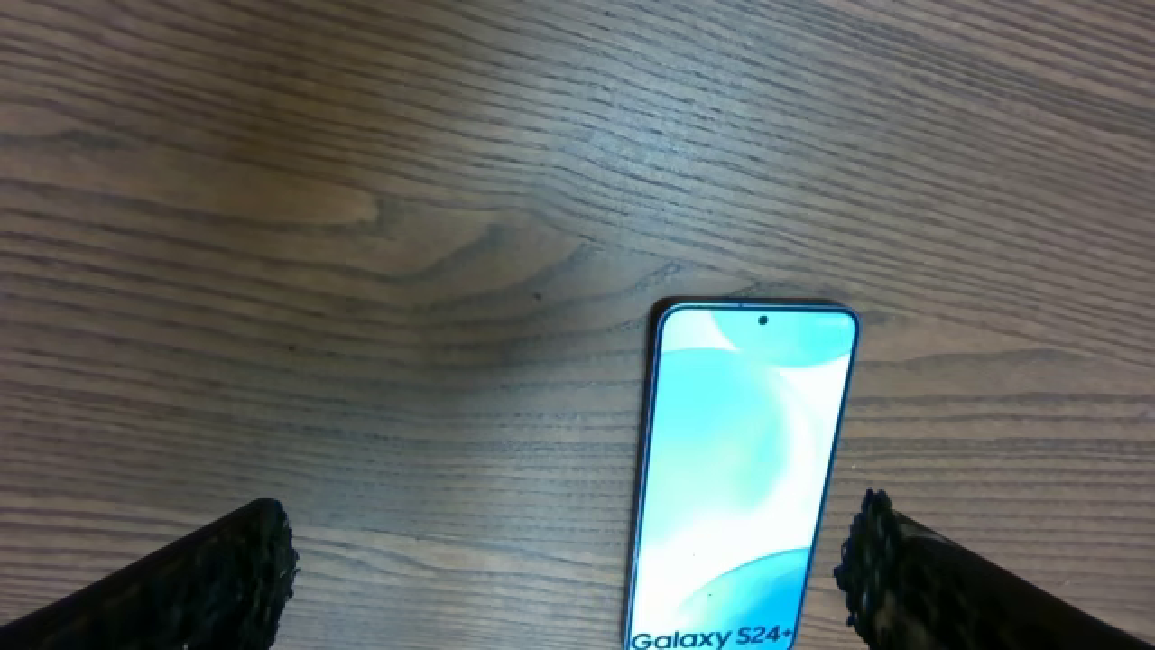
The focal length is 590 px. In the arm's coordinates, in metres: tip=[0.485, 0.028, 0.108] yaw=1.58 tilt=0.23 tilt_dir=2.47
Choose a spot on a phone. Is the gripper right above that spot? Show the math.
Phone: pixel (751, 358)
Where the gripper would land: (528, 335)
Offset right in the picture ≈ 0.078 m
Offset up in the picture ≈ -0.008 m
Picture right, in the arm's axes = (cos(yaw), sin(yaw)) = (cos(1.58), sin(1.58)) = (-0.009, 1.000)
Picture up, in the arm's axes = (-sin(yaw), cos(yaw)) = (-1.000, -0.009)
Move = offset right × picture right + offset up × picture up = 0.078 × (-0.009, 1.000) + (-0.008) × (-1.000, -0.009) = (0.007, 0.078) m
New position = tip + move = (0.485, 0.028) + (0.007, 0.078) = (0.492, 0.106) m
Length of the move = √(0.007² + 0.078²) = 0.078 m
Lined up (within 0.02 m)? 0.078 ≥ 0.02, so no
